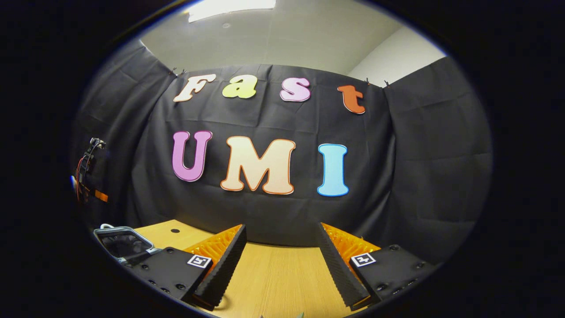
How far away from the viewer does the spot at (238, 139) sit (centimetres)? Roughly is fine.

69 cm.

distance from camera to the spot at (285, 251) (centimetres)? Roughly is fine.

59 cm.

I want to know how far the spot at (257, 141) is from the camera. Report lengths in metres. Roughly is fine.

0.70 m.

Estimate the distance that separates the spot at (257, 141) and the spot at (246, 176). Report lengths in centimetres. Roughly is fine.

21 cm.

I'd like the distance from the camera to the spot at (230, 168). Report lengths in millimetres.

660 mm.

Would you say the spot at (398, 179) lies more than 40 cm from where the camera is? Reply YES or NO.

YES.

